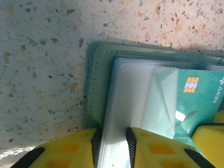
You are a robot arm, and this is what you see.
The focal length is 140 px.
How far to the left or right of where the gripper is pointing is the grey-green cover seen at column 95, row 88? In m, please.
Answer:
0.011 to the left
